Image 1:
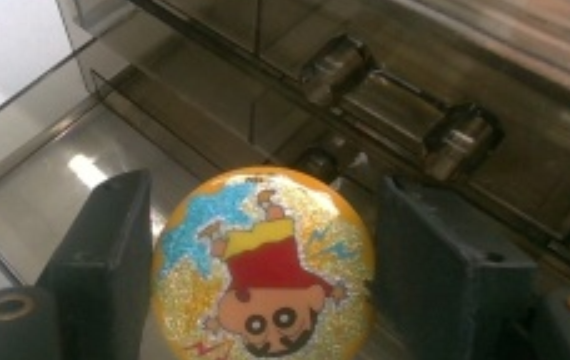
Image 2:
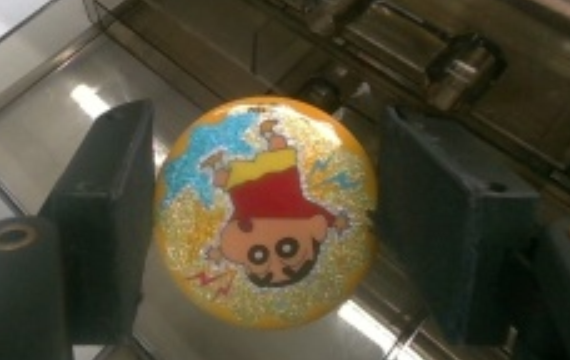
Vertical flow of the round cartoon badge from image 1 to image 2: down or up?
up
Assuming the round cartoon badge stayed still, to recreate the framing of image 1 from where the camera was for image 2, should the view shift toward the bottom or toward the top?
toward the top
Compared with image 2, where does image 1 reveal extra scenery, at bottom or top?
top
